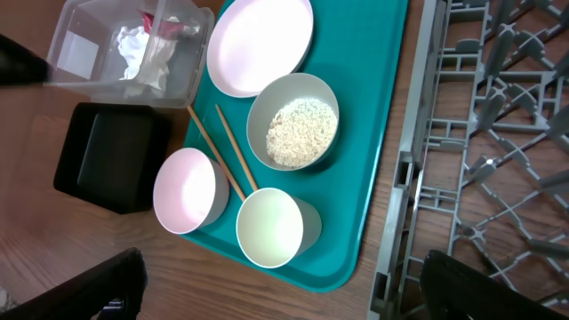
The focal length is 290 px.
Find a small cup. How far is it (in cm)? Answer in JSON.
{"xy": [269, 226], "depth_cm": 30.5}
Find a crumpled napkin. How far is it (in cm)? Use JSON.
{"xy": [138, 44], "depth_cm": 55.3}
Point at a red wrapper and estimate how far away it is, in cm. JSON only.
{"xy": [169, 25], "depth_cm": 43.6}
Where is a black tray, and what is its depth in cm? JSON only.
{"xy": [112, 156], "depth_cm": 57.7}
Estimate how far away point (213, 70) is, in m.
0.461
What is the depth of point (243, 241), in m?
0.298
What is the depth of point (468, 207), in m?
0.284
